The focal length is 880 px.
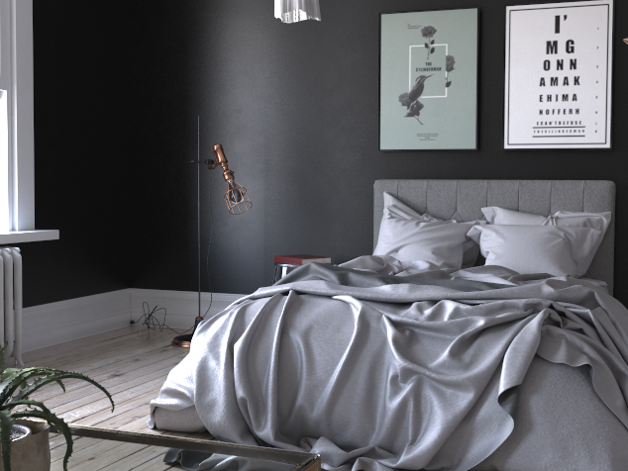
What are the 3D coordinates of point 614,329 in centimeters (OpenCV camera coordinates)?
(141, 44, 408)

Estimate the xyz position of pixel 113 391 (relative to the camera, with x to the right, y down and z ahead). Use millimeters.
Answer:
(-1209, 941, 5364)

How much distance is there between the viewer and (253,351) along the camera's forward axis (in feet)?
13.9

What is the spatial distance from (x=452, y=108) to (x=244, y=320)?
2930mm

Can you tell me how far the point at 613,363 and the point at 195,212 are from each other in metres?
4.47

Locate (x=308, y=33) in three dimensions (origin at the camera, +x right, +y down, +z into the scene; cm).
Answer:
(-4, -164, 708)

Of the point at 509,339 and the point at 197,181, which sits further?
the point at 197,181

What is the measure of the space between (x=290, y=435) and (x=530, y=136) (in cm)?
330

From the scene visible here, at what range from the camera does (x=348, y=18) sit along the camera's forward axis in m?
6.94

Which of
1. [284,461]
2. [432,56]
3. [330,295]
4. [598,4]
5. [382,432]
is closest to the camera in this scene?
[284,461]

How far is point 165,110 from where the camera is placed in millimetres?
7623

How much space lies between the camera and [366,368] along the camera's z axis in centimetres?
405

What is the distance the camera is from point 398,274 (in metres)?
5.23

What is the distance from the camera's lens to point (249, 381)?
413 cm

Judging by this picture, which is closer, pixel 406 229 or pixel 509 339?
pixel 509 339

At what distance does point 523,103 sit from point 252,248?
8.28 ft

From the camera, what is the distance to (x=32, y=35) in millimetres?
6394

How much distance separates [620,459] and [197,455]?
2.01m

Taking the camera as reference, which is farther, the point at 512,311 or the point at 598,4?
the point at 598,4

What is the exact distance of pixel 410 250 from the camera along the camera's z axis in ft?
19.8

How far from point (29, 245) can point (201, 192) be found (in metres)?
1.53

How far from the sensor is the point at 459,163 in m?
6.66

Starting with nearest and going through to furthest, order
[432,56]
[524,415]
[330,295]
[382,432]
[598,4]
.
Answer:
1. [524,415]
2. [382,432]
3. [330,295]
4. [598,4]
5. [432,56]
